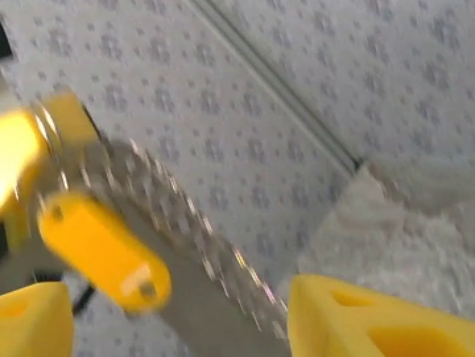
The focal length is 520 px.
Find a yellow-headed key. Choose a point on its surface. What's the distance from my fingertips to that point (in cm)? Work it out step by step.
Where the fingertips would meet: at (179, 301), depth ≈ 9.3 cm
Yellow-headed key: at (107, 254), depth ≈ 16.5 cm
Ahead = object depth − fingertip depth = 16.5 − 9.3 = 7.2 cm
Right of the fingertips ≈ -2.2 cm
Down from the fingertips ≈ 1.2 cm
Distance = √(ahead² + right² + down²) = √(7.2² + (-2.2)² + 1.2²) = 7.6 cm
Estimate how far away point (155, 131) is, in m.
0.900
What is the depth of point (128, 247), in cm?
16.3
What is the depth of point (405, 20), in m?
0.658
